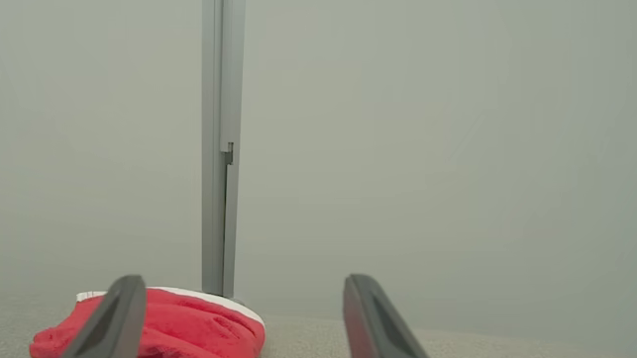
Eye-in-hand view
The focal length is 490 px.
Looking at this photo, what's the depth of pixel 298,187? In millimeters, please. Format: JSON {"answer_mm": 774}
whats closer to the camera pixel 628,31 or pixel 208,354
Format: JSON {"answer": "pixel 208,354"}
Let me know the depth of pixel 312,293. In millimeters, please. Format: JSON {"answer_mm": 807}
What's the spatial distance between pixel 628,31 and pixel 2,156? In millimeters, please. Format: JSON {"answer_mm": 945}
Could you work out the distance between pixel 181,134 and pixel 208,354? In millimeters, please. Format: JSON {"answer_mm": 532}
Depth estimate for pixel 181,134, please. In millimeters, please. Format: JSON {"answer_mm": 774}
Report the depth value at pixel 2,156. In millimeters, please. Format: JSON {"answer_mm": 773}
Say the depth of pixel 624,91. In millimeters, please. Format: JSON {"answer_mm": 735}
